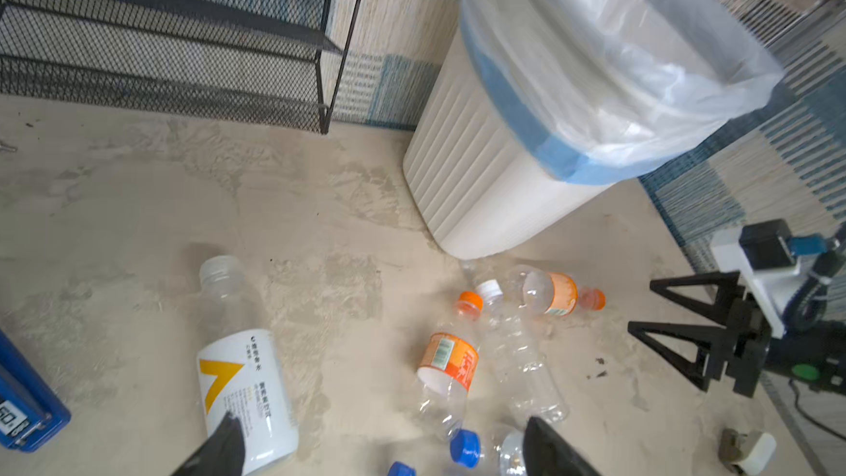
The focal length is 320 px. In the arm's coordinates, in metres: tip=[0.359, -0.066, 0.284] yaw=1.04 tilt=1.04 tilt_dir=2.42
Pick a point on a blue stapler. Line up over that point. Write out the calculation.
Blue stapler: pixel (9, 391)
Spot straight below the gripper: (296, 451)
Error right in the image ≈ -0.214 m
Error up in the image ≈ 0.036 m
Image right, in the arm's axes = (cos(yaw), sin(yaw)) = (cos(1.04), sin(1.04)) = (0.506, 0.862)
Image up, in the arm's axes = (-sin(yaw), cos(yaw)) = (-0.862, 0.506)
Move = error right * image right + error up * image up = -0.214 * (0.506, 0.862) + 0.036 * (-0.862, 0.506) = (-0.139, -0.166) m
New position = tip + move = (0.359, -0.066) + (-0.139, -0.166) = (0.220, -0.232) m
Length of the move = sqrt((-0.139)^2 + (-0.166)^2) = 0.217 m
Already lined up (within 0.02 m)? 0.217 >= 0.02, so no
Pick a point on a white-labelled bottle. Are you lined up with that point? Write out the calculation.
White-labelled bottle: pixel (238, 367)
Spot straight below the gripper: (296, 451)
Error right in the image ≈ -0.059 m
Error up in the image ≈ 0.055 m
Image right, in the arm's axes = (cos(yaw), sin(yaw)) = (cos(1.04), sin(1.04)) = (0.506, 0.862)
Image up, in the arm's axes = (-sin(yaw), cos(yaw)) = (-0.862, 0.506)
Move = error right * image right + error up * image up = -0.059 * (0.506, 0.862) + 0.055 * (-0.862, 0.506) = (-0.077, -0.023) m
New position = tip + move = (0.359, -0.066) + (-0.077, -0.023) = (0.282, -0.089) m
Length of the move = sqrt((-0.077)^2 + (-0.023)^2) = 0.080 m
Lined up (within 0.02 m)? 0.080 >= 0.02, so no
